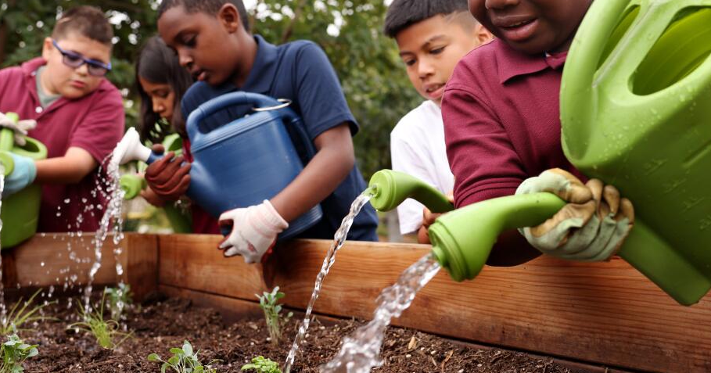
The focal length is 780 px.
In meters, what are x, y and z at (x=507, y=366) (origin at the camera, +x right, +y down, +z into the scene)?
(0.31, 0.37, 1.62)

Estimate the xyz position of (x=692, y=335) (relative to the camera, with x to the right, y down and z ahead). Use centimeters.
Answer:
(58, 26, 133)

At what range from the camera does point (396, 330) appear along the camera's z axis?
1.99m

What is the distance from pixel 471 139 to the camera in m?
1.38

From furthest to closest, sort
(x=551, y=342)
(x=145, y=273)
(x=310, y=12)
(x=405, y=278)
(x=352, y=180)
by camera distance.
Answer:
(x=310, y=12) > (x=145, y=273) > (x=352, y=180) > (x=551, y=342) > (x=405, y=278)

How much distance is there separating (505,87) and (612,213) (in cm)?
43

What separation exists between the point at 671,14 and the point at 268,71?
69.7 inches

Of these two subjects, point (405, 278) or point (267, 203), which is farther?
point (267, 203)

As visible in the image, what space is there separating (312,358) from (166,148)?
1445 mm

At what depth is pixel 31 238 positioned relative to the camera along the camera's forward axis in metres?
3.11

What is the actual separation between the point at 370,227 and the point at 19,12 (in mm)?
2787

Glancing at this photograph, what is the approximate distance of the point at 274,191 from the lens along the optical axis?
7.79ft

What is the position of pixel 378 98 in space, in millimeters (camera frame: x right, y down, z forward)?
(174, -655, 5791)

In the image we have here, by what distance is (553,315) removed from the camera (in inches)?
62.2

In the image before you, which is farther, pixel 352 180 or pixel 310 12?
pixel 310 12

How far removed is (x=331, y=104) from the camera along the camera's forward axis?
2462 millimetres

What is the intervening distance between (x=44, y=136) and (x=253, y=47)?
113cm

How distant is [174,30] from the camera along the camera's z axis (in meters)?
2.57

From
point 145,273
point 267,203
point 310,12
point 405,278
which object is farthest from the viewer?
point 310,12

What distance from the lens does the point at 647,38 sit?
3.38 feet

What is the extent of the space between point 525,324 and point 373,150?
3999 millimetres

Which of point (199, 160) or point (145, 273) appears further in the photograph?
point (145, 273)

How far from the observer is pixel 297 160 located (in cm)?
242
